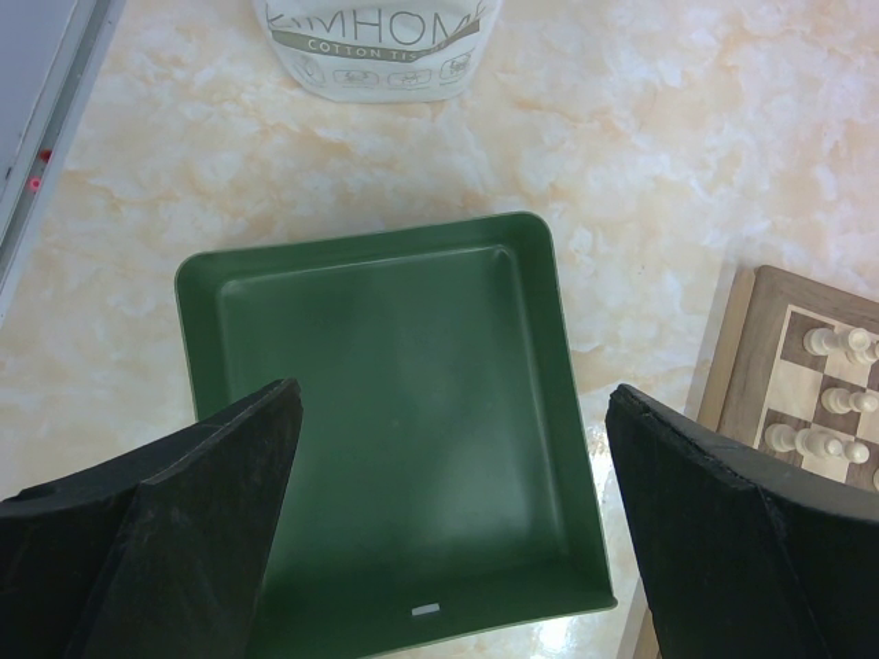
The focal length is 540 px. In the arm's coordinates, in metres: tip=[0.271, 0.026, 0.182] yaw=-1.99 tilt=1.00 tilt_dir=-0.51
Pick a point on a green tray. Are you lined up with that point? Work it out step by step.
Green tray: pixel (441, 521)
Going straight down, the gripper lands at: (412, 398)
Offset right in the picture ≈ 0.017 m
Offset up in the picture ≈ -0.070 m
Picture right, in the arm's axes = (cos(yaw), sin(yaw)) = (cos(-1.99), sin(-1.99)) = (-0.407, -0.913)
Picture up, in the arm's axes = (-sin(yaw), cos(yaw)) = (0.913, -0.407)
Move = offset right · picture right + offset up · picture up = 0.017 · (-0.407, -0.913) + (-0.070) · (0.913, -0.407) = (-0.071, 0.013) m
New position = tip + move = (0.271, 0.026) + (-0.071, 0.013) = (0.200, 0.039) m
Distance to move = √((-0.071)² + 0.013²) = 0.072 m
Lined up (within 0.02 m)? 0.072 ≥ 0.02, so no
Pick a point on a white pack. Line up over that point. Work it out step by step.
White pack: pixel (359, 51)
Going straight down, the gripper lands at: (412, 398)
Offset right in the picture ≈ -0.032 m
Offset up in the picture ≈ 0.171 m
Picture right, in the arm's axes = (cos(yaw), sin(yaw)) = (cos(-1.99), sin(-1.99)) = (-0.407, -0.913)
Picture up, in the arm's axes = (-sin(yaw), cos(yaw)) = (0.913, -0.407)
Move = offset right · picture right + offset up · picture up = -0.032 · (-0.407, -0.913) + 0.171 · (0.913, -0.407) = (0.169, -0.040) m
New position = tip + move = (0.271, 0.026) + (0.169, -0.040) = (0.440, -0.014) m
Distance to move = √(0.169² + (-0.040)²) = 0.174 m
Lined up before moving (within 0.02 m)? 0.174 ≥ 0.02, so no
